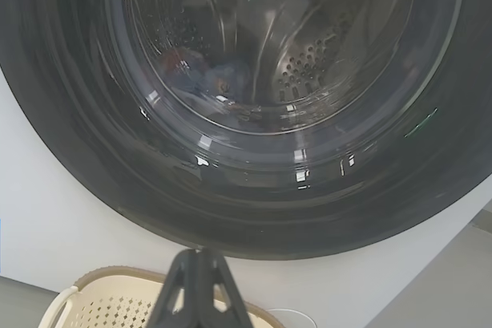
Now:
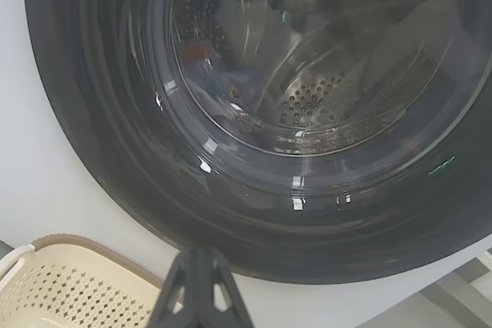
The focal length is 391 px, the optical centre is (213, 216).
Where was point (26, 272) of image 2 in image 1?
[77, 312]
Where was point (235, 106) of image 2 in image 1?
[222, 98]
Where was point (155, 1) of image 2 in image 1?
[115, 27]
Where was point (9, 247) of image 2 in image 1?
[57, 294]
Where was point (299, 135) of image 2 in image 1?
[297, 108]
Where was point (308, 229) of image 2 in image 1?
[324, 199]
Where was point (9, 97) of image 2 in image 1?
[15, 157]
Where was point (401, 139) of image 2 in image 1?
[395, 82]
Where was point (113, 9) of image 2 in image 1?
[79, 48]
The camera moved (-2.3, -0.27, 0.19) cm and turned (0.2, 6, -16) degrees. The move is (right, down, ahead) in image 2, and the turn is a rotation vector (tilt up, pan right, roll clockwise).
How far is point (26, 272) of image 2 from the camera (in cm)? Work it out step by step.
Match in image 1: (77, 312)
Lens distortion: small
Without the rotation = (77, 312) rotated by (-0.2, -6, 16) degrees = (7, 269)
Disparity in x = 7 - 26 = -19 px
Pixels from centre = 7 - 213 = -206 px
Depth = (focal length * move right - pixels from centre * move ahead) / disparity = (391 * (-2.3) - (-206) * 0.19) / (-19) = (-899.3 - (-39.14)) / (-19) = -860.16 / (-19) = 45.3 cm
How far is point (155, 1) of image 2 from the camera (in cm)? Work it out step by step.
Match in image 1: (115, 27)
Lens distortion: small
Without the rotation = (115, 27) rotated by (-0.2, -6, 16) degrees = (129, -2)
Disparity in x = 129 - 155 = -26 px
Pixels from centre = 129 - 213 = -84 px
Depth = (focal length * move right - pixels from centre * move ahead) / disparity = (391 * (-2.3) - (-84) * 0.19) / (-26) = (-899.3 - (-15.96)) / (-26) = -883.34 / (-26) = 34.0 cm
